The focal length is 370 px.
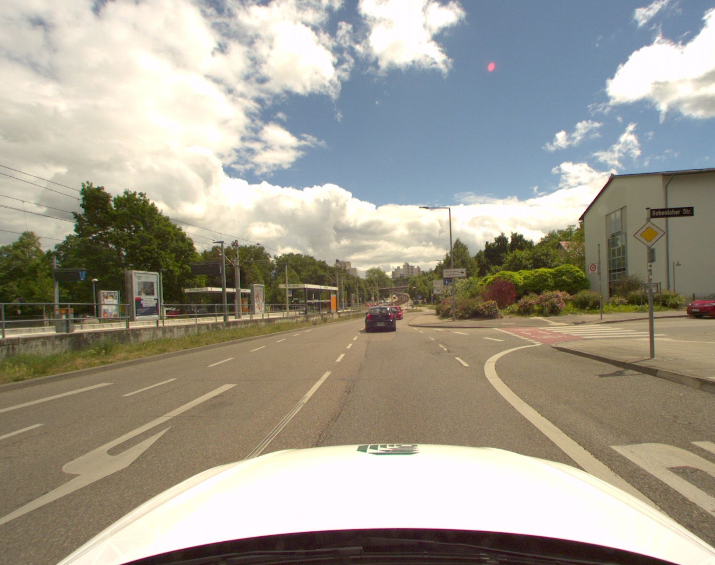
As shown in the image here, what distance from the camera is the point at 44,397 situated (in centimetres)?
677

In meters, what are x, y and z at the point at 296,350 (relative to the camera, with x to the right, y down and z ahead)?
(-2.03, 2.34, 12.75)

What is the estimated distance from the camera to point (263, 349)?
13225 mm

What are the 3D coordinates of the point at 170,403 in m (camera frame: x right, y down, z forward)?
(-3.01, 1.94, 6.13)

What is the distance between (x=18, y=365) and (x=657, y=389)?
40.6ft

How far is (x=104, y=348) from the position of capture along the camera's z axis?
11.1m

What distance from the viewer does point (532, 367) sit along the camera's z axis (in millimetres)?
8181

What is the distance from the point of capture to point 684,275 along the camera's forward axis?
1137 inches

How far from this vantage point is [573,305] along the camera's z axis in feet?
79.9

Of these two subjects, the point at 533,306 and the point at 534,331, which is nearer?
the point at 534,331

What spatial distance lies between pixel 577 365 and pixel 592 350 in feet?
5.79

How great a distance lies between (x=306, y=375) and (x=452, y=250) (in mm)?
47899

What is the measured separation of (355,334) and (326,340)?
271 centimetres

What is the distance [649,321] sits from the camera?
714 inches

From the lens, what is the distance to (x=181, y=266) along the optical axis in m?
48.5

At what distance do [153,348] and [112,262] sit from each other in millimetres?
29299

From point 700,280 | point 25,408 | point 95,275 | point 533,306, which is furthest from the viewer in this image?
point 95,275

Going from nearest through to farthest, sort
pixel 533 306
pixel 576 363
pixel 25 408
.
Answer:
pixel 25 408 < pixel 576 363 < pixel 533 306

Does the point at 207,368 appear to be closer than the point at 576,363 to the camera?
No

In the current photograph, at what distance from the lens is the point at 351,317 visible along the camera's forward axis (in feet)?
129

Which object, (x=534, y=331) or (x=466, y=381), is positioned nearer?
(x=466, y=381)

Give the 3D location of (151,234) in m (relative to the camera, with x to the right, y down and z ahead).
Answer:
(-20.81, -4.70, 39.68)

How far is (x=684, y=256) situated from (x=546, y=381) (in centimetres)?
3257
